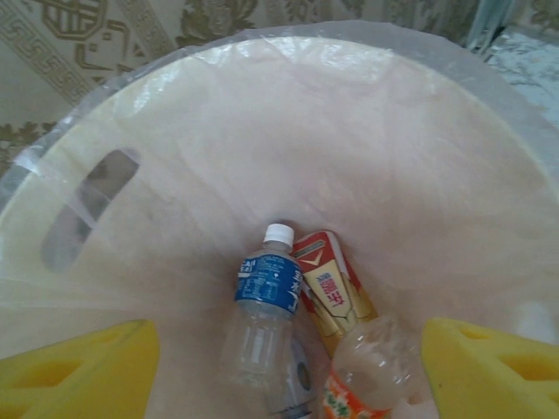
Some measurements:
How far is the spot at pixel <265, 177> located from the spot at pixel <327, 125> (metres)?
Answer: 0.078
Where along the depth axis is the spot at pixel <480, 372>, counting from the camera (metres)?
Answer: 0.067
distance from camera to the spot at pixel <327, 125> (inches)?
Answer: 9.4
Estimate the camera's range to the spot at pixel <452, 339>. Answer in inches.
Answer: 3.1
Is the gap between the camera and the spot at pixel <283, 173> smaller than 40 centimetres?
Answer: Yes
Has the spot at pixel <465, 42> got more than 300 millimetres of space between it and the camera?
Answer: Yes
